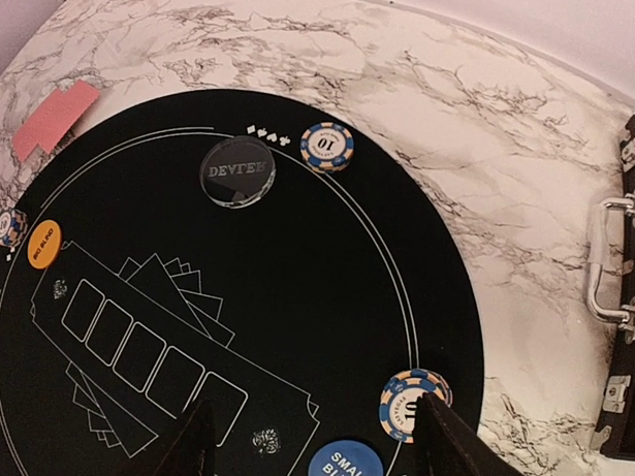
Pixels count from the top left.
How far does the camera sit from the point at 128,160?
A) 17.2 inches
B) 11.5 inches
B
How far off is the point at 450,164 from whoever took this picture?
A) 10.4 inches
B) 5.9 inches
A
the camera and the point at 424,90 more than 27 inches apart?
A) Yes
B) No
B
